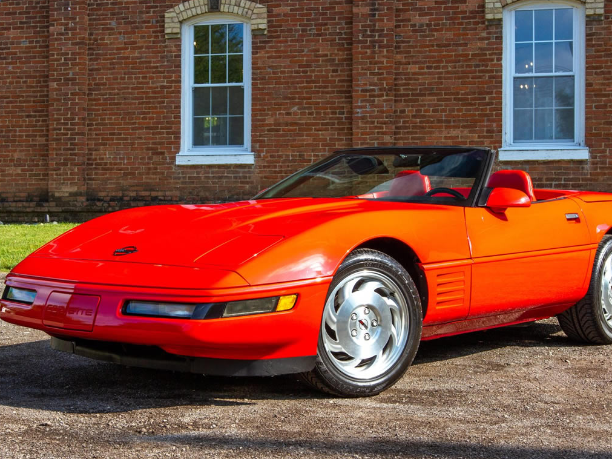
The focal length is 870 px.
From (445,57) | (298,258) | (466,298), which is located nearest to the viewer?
(298,258)

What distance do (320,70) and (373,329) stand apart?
404 inches

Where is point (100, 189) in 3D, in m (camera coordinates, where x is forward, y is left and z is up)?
(14.69, 3.45, 0.67)

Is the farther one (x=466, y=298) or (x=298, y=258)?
(x=466, y=298)

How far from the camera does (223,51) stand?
14442 mm

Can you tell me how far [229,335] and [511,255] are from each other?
1.80m

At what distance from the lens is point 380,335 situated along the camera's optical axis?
12.9 feet

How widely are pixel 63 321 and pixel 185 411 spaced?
66 cm

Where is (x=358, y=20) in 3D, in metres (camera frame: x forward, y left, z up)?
(13.51, -0.81, 3.22)

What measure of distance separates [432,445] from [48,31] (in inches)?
521

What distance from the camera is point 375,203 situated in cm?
435

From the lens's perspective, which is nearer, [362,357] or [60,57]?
[362,357]

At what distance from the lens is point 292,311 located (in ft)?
11.7

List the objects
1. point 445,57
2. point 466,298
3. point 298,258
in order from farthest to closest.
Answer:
point 445,57
point 466,298
point 298,258

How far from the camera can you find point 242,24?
1434cm

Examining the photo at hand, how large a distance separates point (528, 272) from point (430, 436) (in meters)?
1.72

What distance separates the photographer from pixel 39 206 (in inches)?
584

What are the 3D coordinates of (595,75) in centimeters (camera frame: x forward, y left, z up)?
(1291, -429, 227)

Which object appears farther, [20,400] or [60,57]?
[60,57]

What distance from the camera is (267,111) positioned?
14003 millimetres

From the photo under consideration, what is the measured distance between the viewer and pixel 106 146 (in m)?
14.6

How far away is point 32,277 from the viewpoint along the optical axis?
3982 mm

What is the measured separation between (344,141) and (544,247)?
8.96m
